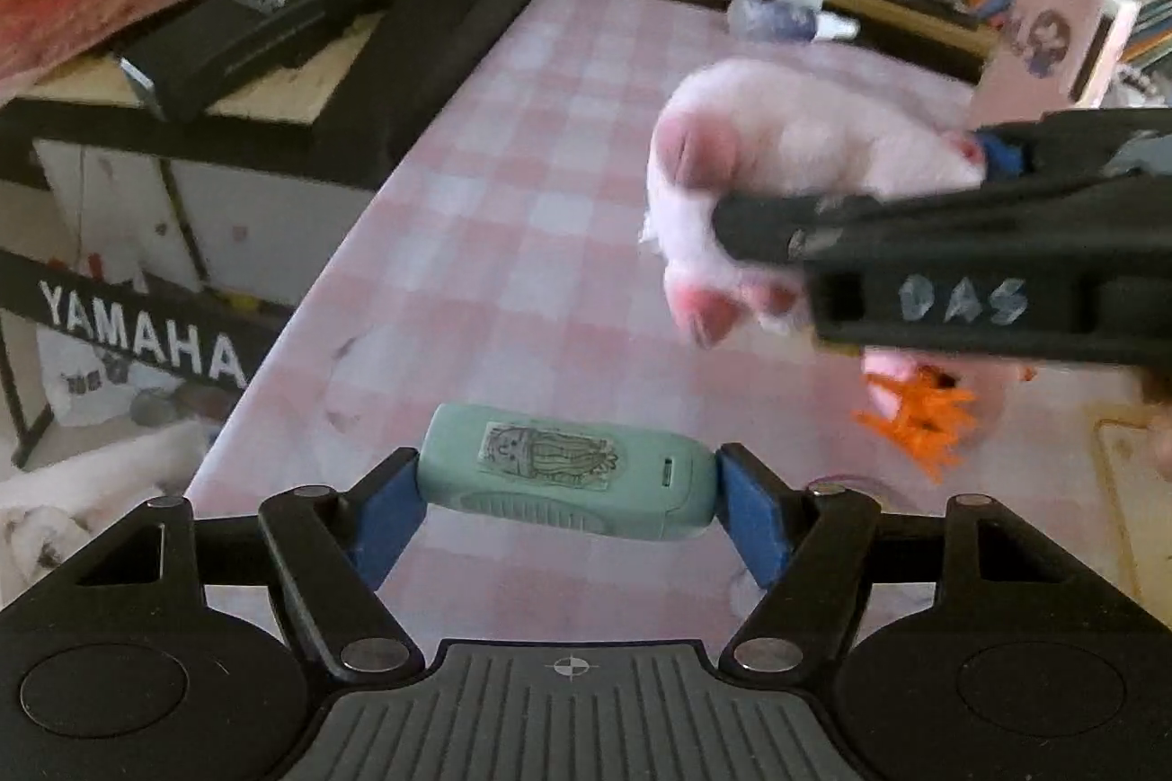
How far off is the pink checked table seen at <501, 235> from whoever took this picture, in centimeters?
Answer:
30.4
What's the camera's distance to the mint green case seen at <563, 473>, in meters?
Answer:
0.131
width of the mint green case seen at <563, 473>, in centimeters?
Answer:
2.2
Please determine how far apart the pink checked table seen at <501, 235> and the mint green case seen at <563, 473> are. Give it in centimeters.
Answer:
18.7
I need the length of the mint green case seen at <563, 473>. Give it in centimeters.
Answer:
6.2
